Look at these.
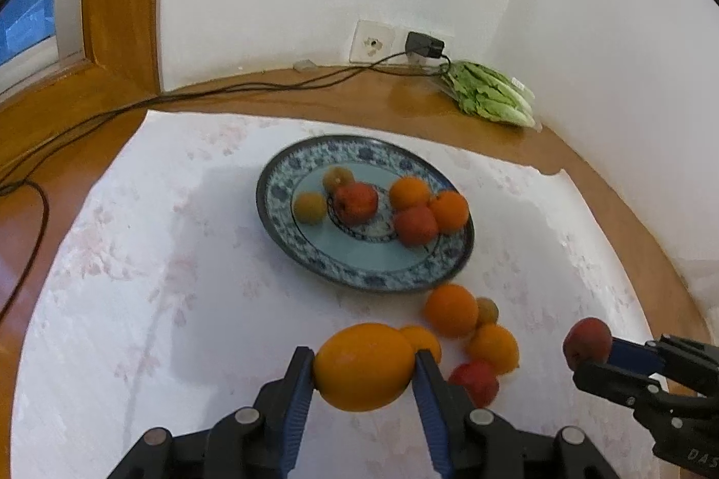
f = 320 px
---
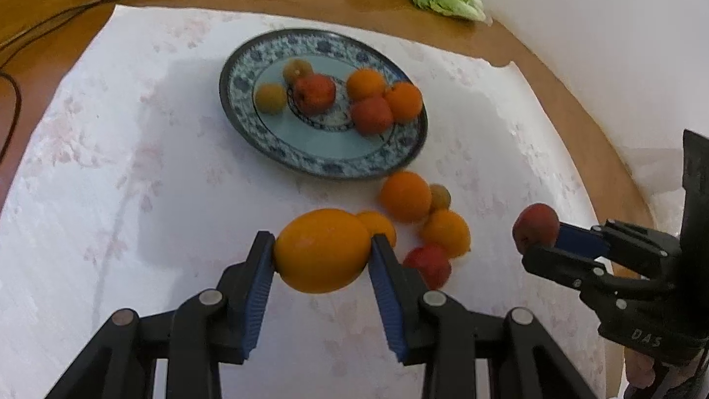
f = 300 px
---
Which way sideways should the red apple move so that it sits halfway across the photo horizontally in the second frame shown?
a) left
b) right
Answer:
a) left
